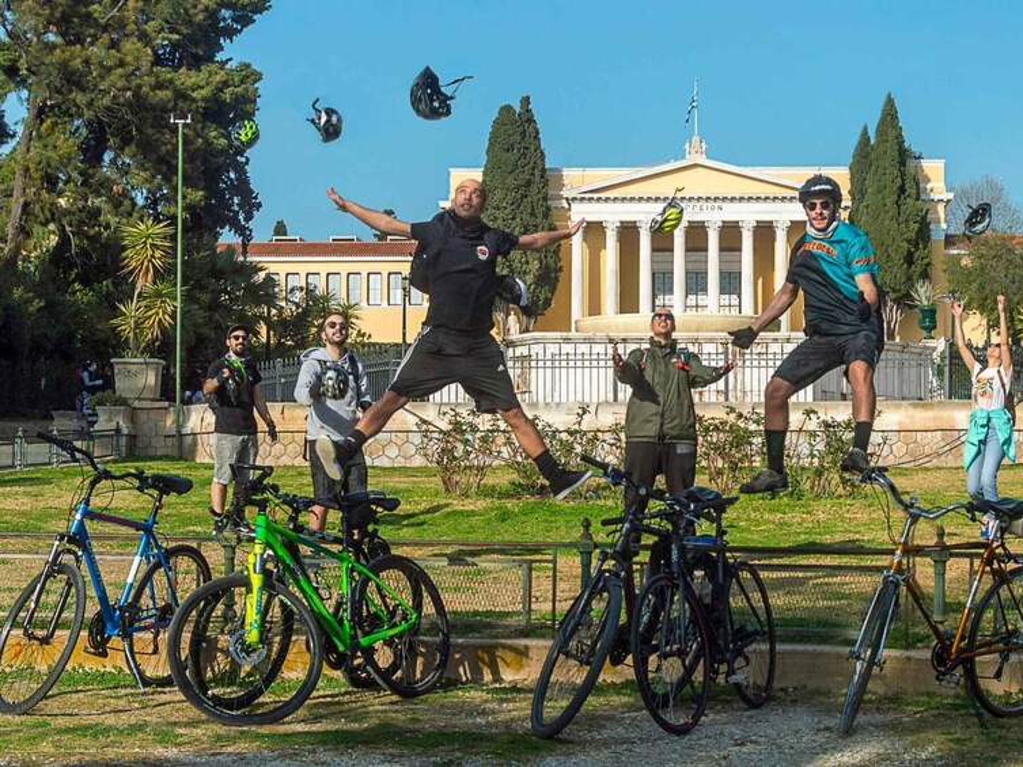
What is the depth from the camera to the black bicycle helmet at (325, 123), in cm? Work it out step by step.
Opposite edges: (312, 100), (339, 138)
True size across the view ~ 31.2 cm
Size in the image = sqrt((339 - 312)**2 + (138 - 100)**2) = 47 px
Focal length ~ 1700 px
Distance from the camera = focal length * true size / size in the image = 1700 * 31.2 / 47 = 1128.5 cm
